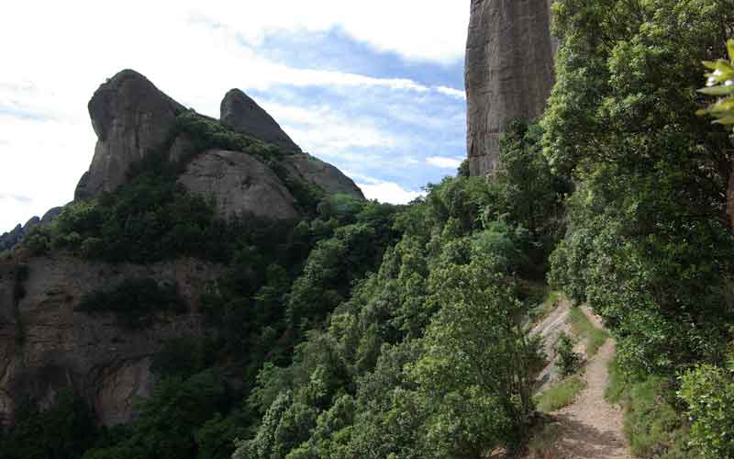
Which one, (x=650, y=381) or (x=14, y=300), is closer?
(x=650, y=381)

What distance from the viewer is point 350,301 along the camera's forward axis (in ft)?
107

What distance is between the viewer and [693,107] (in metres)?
8.99

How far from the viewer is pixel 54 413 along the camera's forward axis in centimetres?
3750

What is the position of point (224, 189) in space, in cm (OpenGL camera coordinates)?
(-1381, 386, -5106)

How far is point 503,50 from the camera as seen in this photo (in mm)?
32656

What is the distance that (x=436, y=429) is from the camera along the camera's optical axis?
452 inches

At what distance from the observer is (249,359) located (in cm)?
4041

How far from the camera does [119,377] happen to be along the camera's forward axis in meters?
40.9

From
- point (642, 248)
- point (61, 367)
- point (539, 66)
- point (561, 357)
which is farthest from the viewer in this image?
point (61, 367)

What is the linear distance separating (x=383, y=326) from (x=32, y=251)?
32.5m

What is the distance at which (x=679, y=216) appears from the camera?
896cm

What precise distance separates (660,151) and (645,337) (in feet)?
10.7

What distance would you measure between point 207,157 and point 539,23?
34439 millimetres

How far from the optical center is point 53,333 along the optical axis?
40.1m

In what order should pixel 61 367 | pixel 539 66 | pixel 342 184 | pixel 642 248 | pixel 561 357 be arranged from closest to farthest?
pixel 642 248 < pixel 561 357 < pixel 539 66 < pixel 61 367 < pixel 342 184

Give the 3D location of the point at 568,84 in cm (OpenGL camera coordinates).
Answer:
(387, 278, -1014)

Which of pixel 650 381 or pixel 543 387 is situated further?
pixel 543 387

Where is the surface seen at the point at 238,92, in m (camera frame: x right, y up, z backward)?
(-16.98, 18.06, -69.50)

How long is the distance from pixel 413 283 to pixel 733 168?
628 inches

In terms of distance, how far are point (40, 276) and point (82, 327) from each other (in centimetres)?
524

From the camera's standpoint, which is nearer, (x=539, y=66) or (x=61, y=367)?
(x=539, y=66)

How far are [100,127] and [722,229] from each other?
58570mm
